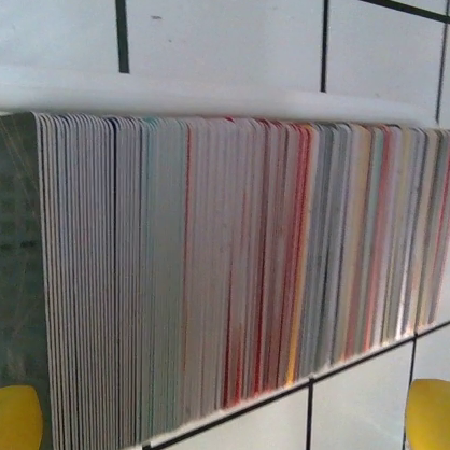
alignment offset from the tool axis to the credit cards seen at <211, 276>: left: 0.1 inches, then up: 0.6 inches
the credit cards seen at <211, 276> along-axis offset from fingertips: 1.2 inches
